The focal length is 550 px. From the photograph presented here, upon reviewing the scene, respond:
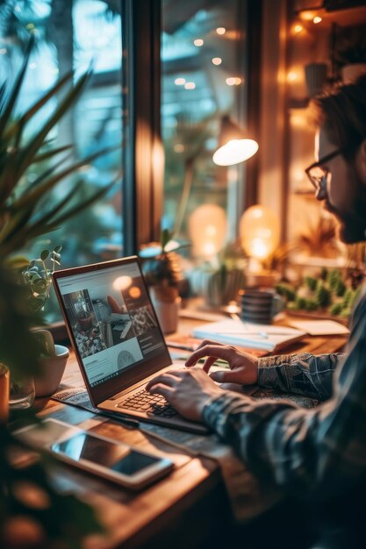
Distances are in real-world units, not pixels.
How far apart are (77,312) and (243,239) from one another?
138 cm

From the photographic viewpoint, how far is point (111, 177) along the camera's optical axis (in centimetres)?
274

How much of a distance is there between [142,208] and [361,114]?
0.96 meters

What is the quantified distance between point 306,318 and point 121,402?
1096 mm

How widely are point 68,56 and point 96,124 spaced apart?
74 centimetres

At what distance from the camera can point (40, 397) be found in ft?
4.06

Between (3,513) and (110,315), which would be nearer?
(3,513)

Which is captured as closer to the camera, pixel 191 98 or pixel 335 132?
pixel 335 132

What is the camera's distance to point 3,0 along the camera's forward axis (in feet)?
4.74

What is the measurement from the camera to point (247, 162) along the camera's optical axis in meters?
2.72

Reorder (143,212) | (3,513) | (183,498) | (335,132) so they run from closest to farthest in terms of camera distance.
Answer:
1. (3,513)
2. (183,498)
3. (335,132)
4. (143,212)

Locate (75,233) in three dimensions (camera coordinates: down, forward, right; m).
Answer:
(-0.19, 2.59, -0.51)

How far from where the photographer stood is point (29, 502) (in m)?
0.59

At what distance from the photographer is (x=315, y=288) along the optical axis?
7.31ft

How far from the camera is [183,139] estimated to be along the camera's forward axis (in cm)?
268

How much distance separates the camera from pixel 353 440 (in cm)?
83

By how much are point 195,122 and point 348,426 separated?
83.1 inches

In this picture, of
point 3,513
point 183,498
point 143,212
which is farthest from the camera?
point 143,212

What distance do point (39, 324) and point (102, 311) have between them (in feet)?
1.99

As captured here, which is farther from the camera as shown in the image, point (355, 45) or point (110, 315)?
point (355, 45)

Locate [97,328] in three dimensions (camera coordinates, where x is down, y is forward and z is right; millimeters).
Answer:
(119, 1207, -188)

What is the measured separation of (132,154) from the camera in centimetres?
194

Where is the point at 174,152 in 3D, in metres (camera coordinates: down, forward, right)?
(-0.57, 2.56, -0.04)
